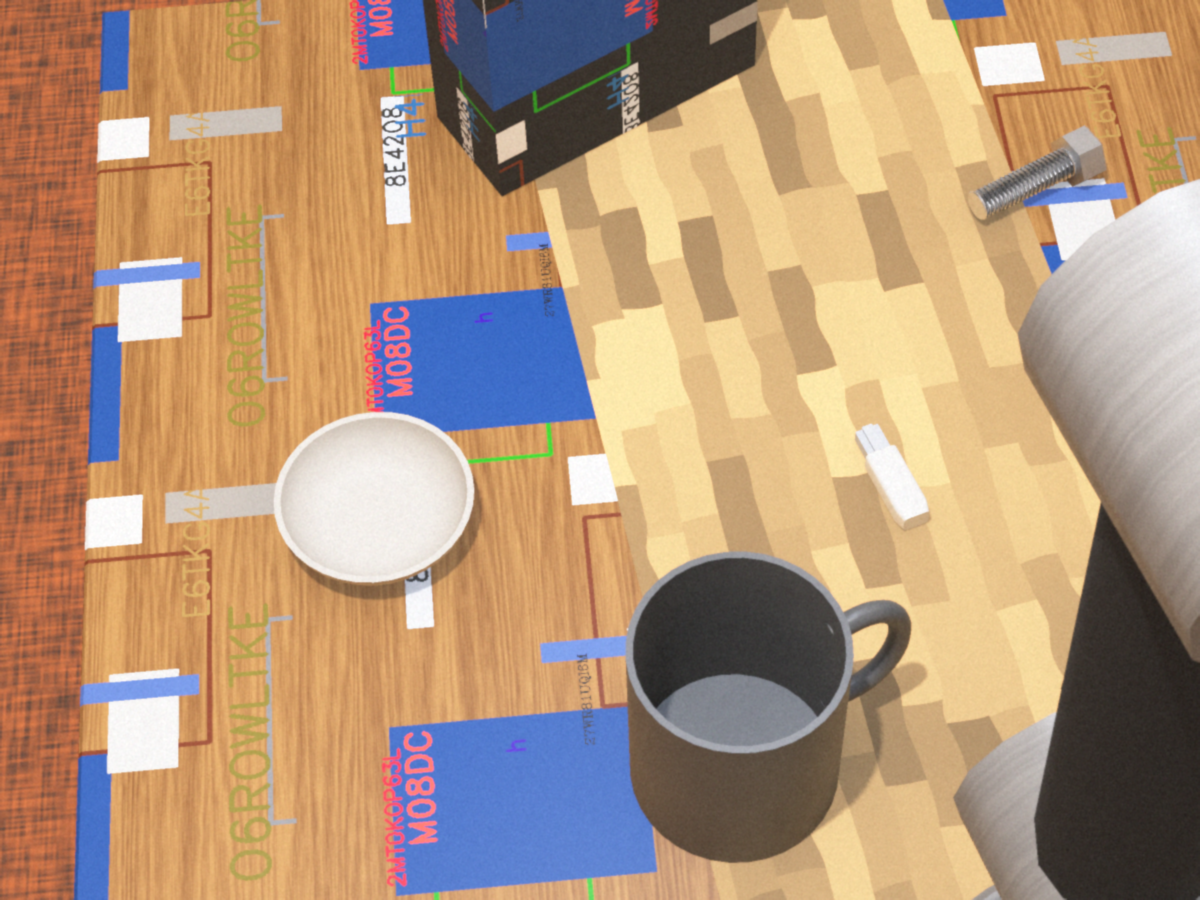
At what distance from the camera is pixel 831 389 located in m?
1.18

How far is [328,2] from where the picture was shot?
4.335 ft

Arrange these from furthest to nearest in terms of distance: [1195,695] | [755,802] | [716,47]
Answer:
[716,47] → [755,802] → [1195,695]

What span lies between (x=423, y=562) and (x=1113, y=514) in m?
0.53

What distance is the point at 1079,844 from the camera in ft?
2.58

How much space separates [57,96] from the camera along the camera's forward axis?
209.3cm

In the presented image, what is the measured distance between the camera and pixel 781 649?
105.7cm

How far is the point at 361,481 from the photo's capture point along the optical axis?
3.770ft

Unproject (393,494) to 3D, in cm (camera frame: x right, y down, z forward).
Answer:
(-9.7, 2.1, 114.5)

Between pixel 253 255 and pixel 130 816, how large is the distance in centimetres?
30.8

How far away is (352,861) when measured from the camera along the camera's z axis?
104.9 centimetres

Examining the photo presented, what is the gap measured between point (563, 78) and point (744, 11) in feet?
0.36

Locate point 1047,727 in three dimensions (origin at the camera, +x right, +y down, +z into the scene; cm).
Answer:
(15.5, 9.6, 84.9)

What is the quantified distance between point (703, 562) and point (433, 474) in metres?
0.19

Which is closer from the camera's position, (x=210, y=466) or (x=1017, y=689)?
(x=1017, y=689)

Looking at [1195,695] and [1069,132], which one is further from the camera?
[1069,132]

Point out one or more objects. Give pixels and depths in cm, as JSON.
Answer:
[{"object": "mug", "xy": [745, 686], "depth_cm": 108.4}, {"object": "bolt", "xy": [1043, 173], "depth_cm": 122.0}]

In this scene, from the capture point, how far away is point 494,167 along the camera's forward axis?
1230mm
